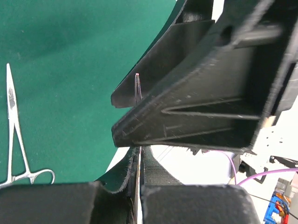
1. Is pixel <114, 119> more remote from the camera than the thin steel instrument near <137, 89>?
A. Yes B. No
A. Yes
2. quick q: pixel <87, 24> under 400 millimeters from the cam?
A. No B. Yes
B. Yes
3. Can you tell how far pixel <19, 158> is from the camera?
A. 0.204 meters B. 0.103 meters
A. 0.204 meters
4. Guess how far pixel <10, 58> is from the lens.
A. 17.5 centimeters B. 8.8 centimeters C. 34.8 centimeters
A. 17.5 centimeters
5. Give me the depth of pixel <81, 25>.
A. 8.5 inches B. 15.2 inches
A. 8.5 inches
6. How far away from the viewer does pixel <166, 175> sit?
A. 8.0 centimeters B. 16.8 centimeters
A. 8.0 centimeters
